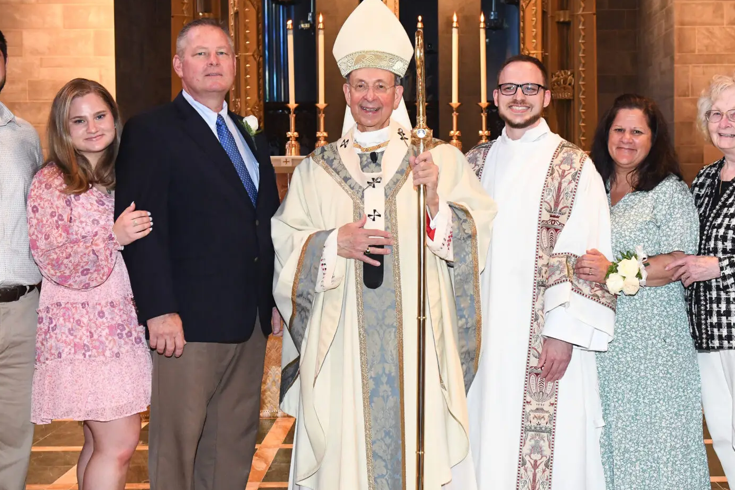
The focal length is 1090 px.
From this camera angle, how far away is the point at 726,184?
357 cm

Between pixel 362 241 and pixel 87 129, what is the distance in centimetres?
93

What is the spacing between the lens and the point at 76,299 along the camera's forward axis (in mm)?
3445

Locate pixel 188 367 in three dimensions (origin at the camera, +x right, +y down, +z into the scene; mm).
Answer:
(-577, 397, 3563)

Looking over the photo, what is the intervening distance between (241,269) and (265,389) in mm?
2869

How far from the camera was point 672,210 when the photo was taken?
3560mm

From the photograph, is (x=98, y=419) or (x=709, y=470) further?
(x=709, y=470)

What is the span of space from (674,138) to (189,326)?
37.6ft

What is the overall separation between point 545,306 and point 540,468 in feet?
1.76

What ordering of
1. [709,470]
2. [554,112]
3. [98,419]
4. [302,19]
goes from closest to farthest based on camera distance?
[98,419], [709,470], [554,112], [302,19]

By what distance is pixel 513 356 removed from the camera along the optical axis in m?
3.63

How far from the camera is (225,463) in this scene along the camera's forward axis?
12.3 feet

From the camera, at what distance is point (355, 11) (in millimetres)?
3335

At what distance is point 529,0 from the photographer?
9.30 m

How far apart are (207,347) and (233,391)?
0.22 m

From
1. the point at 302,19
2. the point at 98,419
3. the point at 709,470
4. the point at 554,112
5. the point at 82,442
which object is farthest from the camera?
the point at 302,19

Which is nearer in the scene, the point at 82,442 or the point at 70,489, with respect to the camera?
the point at 70,489

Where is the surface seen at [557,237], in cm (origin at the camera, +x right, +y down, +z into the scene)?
(64, -3, 361)

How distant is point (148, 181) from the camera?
3499mm

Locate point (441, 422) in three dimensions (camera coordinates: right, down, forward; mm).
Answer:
(237, 567, 3472)

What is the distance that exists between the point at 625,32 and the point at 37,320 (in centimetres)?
1437

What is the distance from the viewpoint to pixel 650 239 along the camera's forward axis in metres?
3.58
